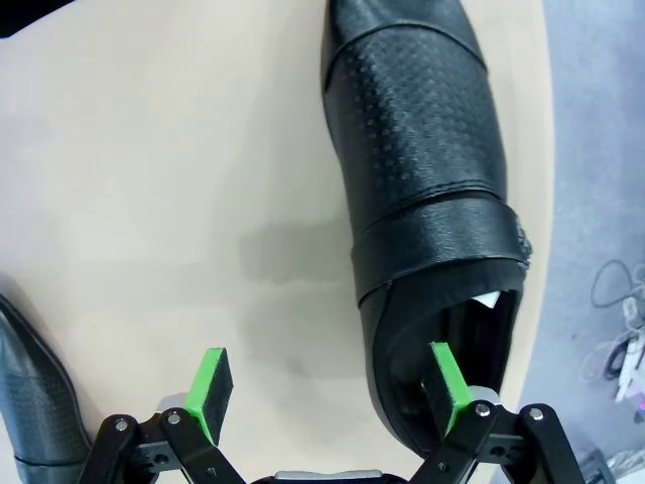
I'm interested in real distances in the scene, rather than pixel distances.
[INFO] the spot at (425,67) → the spot at (316,342) length: 17.8 centimeters.
[INFO] the spot at (227,26) → the spot at (584,449) length: 283.3 centimeters.
[INFO] the spot at (231,404) → the spot at (558,94) length: 133.4 centimeters.
[INFO] depth order the spot at (558,94) vs the spot at (208,154) - farther: The spot at (558,94).
[INFO] the spot at (584,449) distance from lens: 175.6 centimeters.
[INFO] farther from lens, the spot at (227,26) or the spot at (316,342): The spot at (316,342).
[INFO] depth at the spot at (231,404): 25.8 centimeters.
[INFO] depth to the spot at (425,67): 13.4 centimeters.
